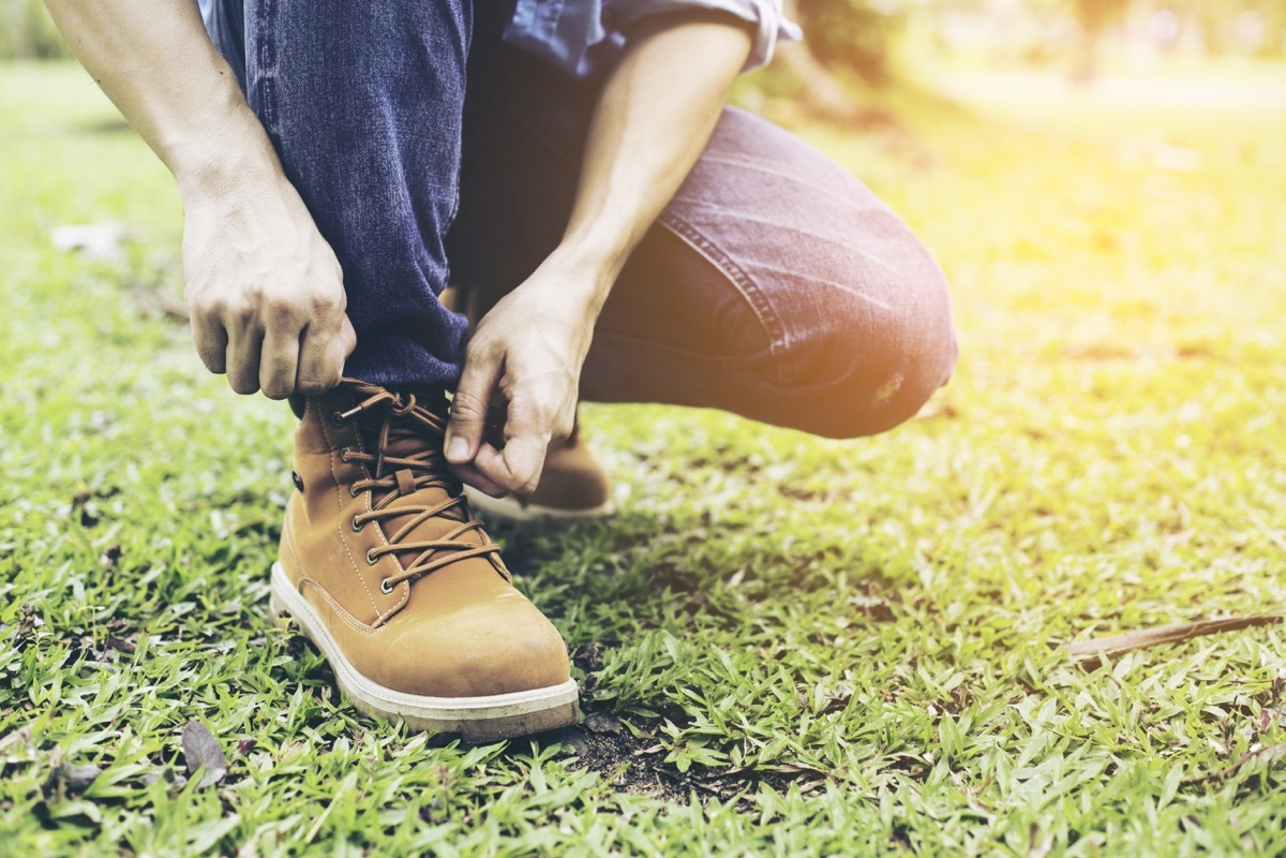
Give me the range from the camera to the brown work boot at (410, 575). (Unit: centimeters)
approx. 89.4 cm
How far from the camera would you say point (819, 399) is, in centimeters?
approx. 106.0 cm
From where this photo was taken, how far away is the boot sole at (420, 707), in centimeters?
approx. 86.5 cm
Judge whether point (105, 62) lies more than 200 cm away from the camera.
nope
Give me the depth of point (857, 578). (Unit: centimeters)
approx. 111.5 cm
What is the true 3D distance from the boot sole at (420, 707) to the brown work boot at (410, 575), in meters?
approx. 0.081 m
